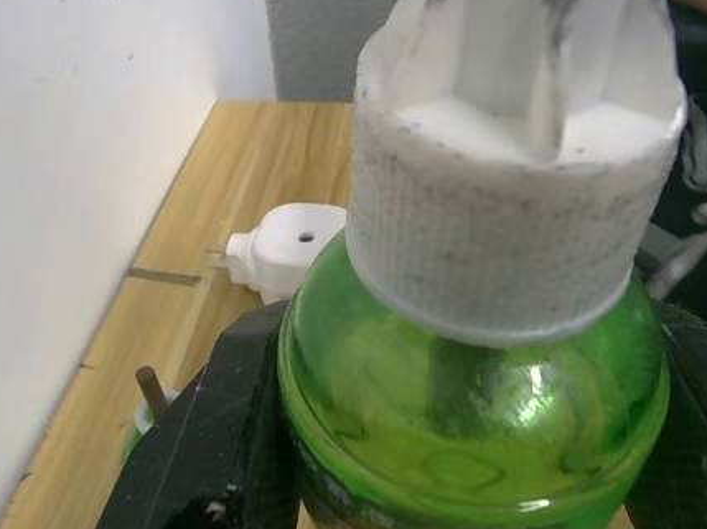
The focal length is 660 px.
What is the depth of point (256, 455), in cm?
6.2
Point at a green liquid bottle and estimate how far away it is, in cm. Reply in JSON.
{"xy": [472, 470], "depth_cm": 5.8}
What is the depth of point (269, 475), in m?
0.066
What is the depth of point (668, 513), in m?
0.070
